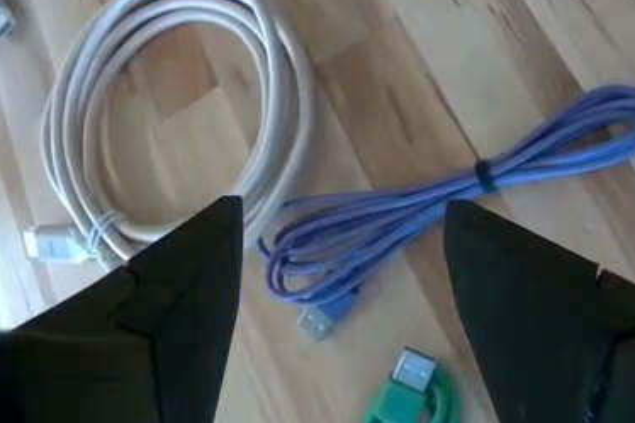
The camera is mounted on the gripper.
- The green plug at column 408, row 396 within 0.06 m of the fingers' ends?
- No
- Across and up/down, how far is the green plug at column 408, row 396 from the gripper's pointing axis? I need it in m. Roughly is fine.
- 0.03 m to the right, 0.10 m down
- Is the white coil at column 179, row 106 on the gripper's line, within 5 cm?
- No
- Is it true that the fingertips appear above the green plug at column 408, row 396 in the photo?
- Yes
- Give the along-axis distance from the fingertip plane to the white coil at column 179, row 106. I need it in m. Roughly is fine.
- ~0.17 m
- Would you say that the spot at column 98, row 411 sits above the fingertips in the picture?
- No
